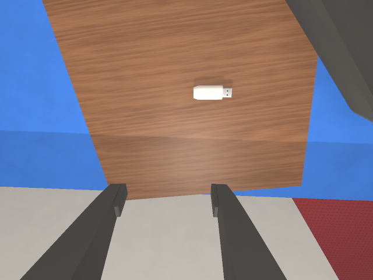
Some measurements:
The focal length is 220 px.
Of the two, the point at (x=264, y=232) and the point at (x=196, y=97), which is closest to the camera?
The point at (x=196, y=97) is closest.
What is the distance between the point at (x=105, y=84) and the USB stick at (x=211, y=92), measured point to point (cm)?
14.1 centimetres
depth of the USB stick at (x=211, y=92)
Report lengths in cm.
About 28.6 centimetres from the camera.
